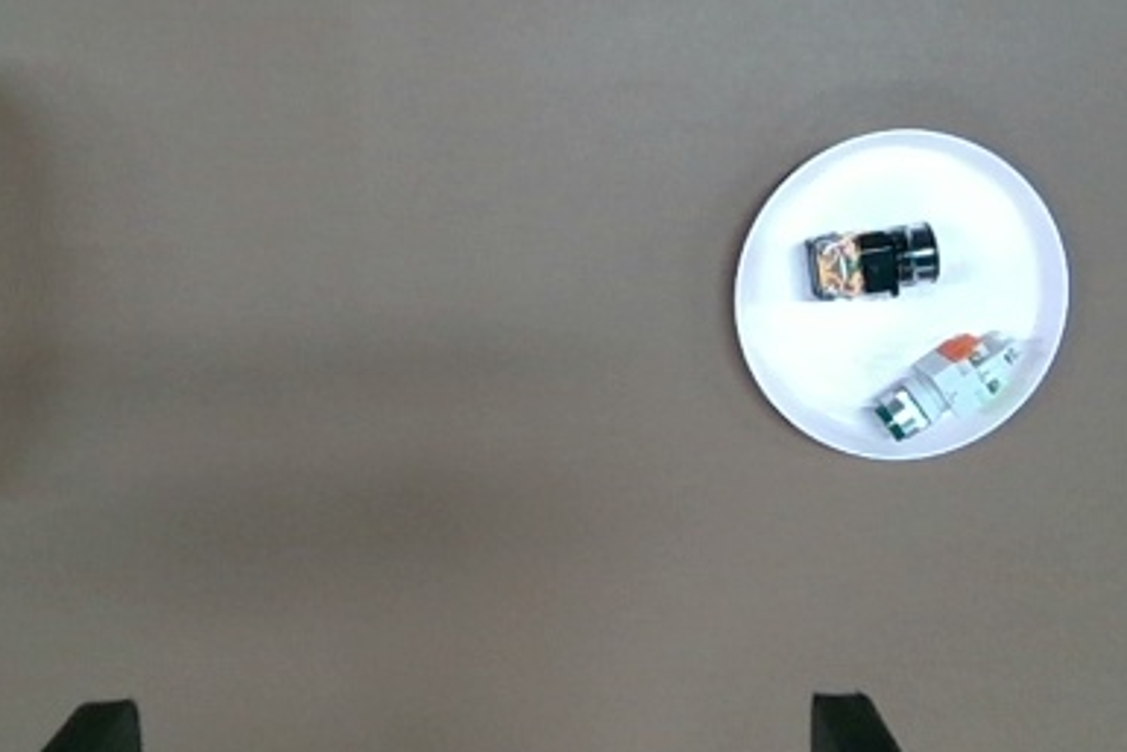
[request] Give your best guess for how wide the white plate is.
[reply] 185 millimeters
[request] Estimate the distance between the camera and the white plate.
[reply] 647 millimeters
